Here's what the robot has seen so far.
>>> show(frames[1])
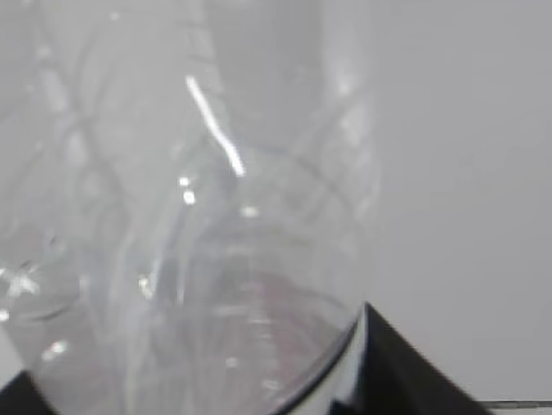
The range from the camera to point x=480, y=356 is 0.32 m.
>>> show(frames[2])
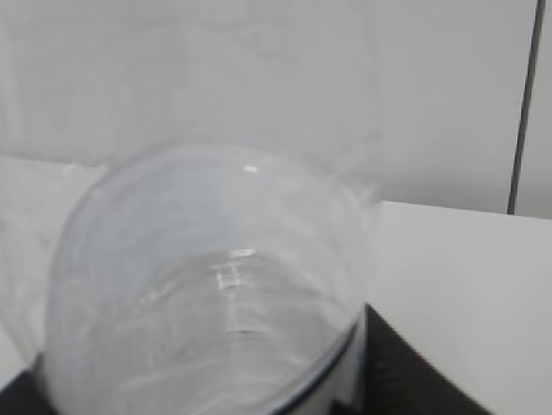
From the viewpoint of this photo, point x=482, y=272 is 0.34 m away.
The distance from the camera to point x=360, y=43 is 0.37 m.
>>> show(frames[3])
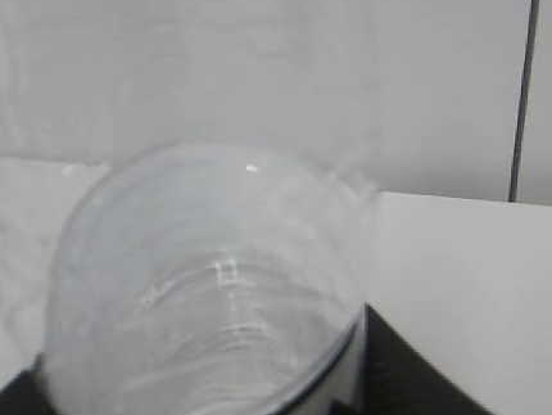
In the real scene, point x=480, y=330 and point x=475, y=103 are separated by 0.14 m, point to point.
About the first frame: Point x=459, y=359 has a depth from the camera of 0.32 m.
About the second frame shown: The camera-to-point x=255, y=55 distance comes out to 0.39 m.
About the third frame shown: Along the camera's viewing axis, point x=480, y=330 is 0.30 m out.
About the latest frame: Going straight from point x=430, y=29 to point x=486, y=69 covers 0.04 m.
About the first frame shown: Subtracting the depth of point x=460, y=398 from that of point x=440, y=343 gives 0.23 m.
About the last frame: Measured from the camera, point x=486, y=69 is 0.35 m away.
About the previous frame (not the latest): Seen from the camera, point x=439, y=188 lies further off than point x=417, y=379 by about 0.32 m.
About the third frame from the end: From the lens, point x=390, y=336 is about 0.10 m away.
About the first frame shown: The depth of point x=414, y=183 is 0.32 m.
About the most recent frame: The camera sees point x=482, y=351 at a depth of 0.29 m.
